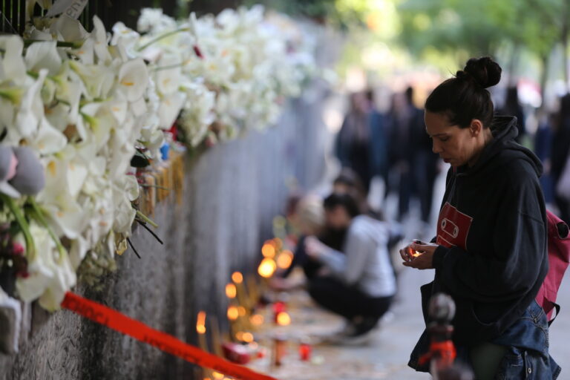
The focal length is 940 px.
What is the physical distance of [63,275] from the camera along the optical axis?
8.13 ft

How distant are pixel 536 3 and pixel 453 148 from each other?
58.7ft

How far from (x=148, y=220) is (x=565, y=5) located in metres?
16.2

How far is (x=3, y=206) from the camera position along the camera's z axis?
2.43 m

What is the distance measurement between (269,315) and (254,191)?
1487 millimetres

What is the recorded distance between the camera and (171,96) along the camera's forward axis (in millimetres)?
3535

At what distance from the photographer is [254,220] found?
32.4 feet

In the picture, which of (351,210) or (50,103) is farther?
(351,210)

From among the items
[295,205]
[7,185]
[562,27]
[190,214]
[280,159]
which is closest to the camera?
[7,185]

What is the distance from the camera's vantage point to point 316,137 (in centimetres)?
2131

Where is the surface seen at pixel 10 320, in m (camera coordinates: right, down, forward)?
(-0.70, 0.33, 2.39)

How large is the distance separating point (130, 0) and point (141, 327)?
8.26 ft

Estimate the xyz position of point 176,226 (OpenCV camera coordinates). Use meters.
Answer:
(-0.61, 0.21, 5.27)

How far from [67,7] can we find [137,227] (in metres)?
1.24

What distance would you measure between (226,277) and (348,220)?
1.20 metres

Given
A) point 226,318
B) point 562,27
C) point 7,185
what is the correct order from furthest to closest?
point 562,27, point 226,318, point 7,185

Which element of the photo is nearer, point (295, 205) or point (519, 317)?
point (519, 317)

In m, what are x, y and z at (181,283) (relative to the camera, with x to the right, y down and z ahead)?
(-0.62, 0.56, 5.62)

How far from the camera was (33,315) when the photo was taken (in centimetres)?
268

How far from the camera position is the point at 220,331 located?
7391mm

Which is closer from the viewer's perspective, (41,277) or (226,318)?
(41,277)

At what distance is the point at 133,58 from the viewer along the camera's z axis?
3.02 m

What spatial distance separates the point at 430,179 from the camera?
13664 mm
